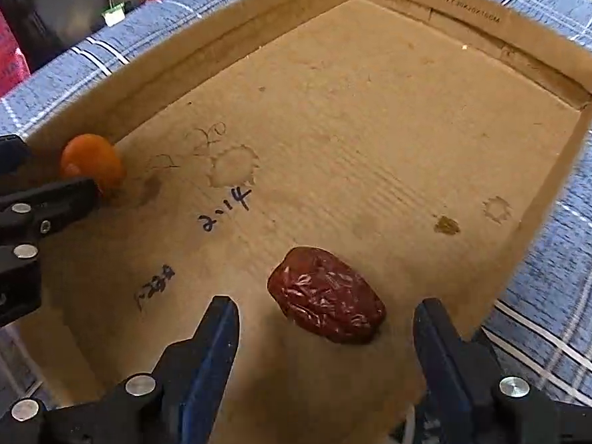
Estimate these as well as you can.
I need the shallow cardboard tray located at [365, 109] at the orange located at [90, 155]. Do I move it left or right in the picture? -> left
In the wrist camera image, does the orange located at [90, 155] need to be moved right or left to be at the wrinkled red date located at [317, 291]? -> right
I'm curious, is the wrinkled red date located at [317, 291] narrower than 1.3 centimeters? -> No
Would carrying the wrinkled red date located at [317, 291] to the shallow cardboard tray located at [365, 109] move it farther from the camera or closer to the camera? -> farther
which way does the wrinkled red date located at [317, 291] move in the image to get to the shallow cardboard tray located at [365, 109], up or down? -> up
